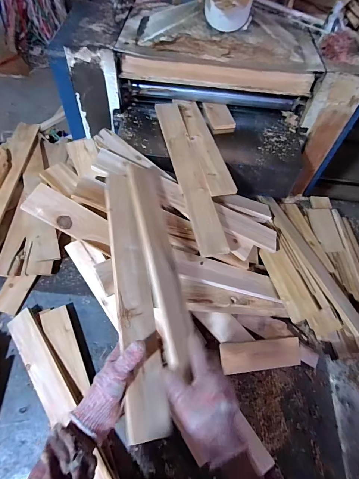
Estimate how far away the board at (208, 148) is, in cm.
80.2
